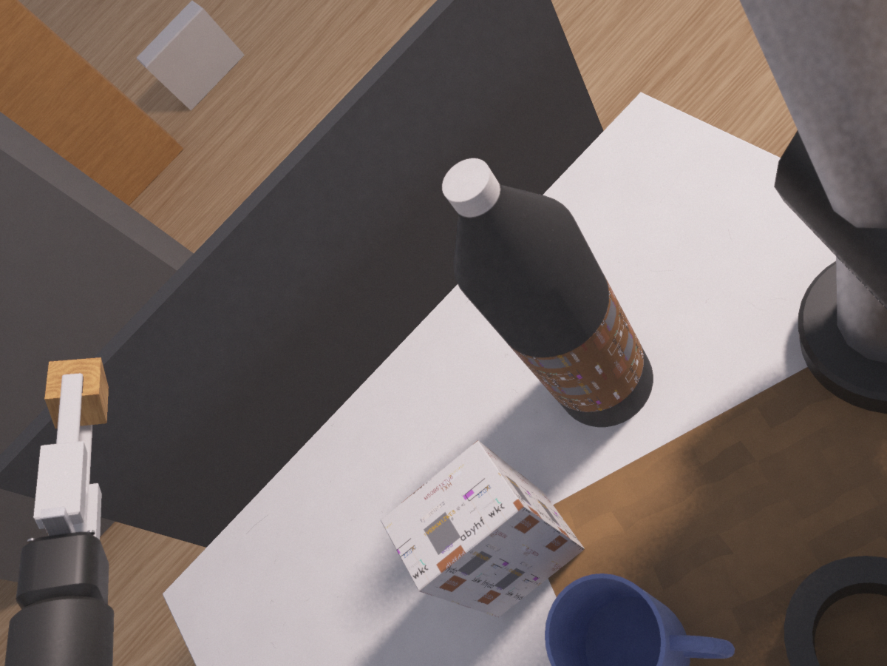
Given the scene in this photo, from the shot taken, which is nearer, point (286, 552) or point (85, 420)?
point (85, 420)

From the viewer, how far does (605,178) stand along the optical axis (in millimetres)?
774

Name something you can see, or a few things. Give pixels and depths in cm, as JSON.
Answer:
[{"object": "box", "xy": [480, 533], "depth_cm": 50.6}, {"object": "mug", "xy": [620, 628], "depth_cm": 57.8}]

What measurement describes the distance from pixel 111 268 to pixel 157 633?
2.664ft

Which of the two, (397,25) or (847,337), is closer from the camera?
(847,337)

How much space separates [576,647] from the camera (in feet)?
1.840

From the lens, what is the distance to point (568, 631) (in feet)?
1.796

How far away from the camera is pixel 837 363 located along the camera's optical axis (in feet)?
1.846

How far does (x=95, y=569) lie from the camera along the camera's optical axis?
42.7cm

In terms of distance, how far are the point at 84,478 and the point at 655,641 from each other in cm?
42.1

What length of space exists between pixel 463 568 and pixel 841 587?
0.249 meters

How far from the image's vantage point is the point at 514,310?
475mm

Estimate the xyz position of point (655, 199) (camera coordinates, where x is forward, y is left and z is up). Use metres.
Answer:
(0.737, -0.210, 0.132)

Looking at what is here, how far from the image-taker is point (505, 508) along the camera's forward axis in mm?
506

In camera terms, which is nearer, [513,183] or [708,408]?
[708,408]

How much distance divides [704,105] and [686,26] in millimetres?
250

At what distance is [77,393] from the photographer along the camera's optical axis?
499mm

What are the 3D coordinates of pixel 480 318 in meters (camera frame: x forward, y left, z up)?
(0.767, -0.038, 0.015)
